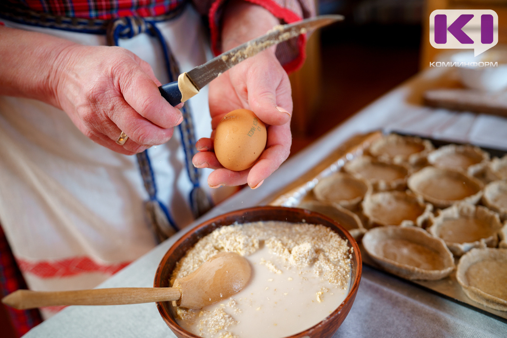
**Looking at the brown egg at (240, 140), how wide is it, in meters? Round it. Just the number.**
0.05

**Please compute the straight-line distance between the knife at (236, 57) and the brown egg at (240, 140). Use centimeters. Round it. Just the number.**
7

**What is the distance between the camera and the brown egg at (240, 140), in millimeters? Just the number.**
385

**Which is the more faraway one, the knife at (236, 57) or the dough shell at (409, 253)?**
dough shell

